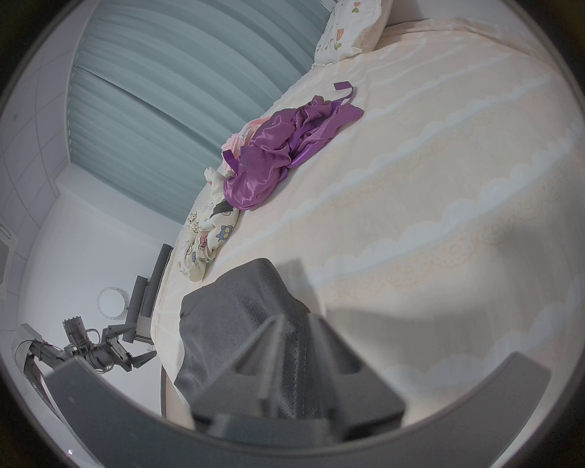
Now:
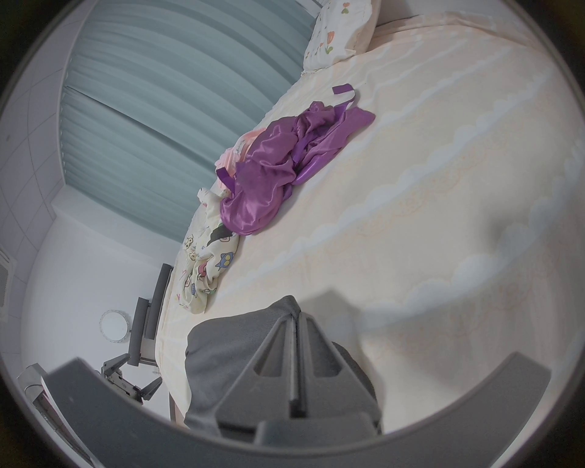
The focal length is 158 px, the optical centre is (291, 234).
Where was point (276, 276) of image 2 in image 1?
[267, 242]
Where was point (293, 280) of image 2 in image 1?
[279, 244]
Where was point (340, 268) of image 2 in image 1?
[315, 232]
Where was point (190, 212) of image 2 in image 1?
[193, 194]
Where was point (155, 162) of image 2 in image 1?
[161, 143]
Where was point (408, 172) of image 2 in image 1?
[378, 159]
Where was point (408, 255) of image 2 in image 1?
[366, 220]
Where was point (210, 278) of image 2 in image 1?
[210, 249]
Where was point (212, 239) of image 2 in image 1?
[215, 212]
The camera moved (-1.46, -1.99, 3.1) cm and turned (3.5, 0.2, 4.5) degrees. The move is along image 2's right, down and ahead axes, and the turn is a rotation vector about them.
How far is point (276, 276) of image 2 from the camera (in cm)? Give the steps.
Match in image 1: (267, 242)
Lens distortion: small
Corrected for the turn = (267, 242) rotated by (-3.5, -0.2, -4.5) degrees = (267, 254)
Shift in y = 254 - 276 = -22 px
Pixels from centre = 254 - 234 = 20 px
Depth = (focal length × move down - pixels from centre × move ahead) / shift = (158 × (-1.99) - 20 × 3.1) / (-22) = (-314.42 - 62) / (-22) = -376.42 / (-22) = 17.1 cm
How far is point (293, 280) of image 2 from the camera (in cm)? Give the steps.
Match in image 1: (279, 244)
Lens distortion: small
Corrected for the turn = (279, 244) rotated by (-3.5, -0.2, -4.5) degrees = (280, 255)
Shift in y = 255 - 280 = -25 px
Pixels from centre = 255 - 234 = 21 px
Depth = (focal length × move down - pixels from centre × move ahead) / shift = (158 × (-1.99) - 21 × 3.1) / (-25) = (-314.42 - 65.1) / (-25) = -379.52 / (-25) = 15.2 cm
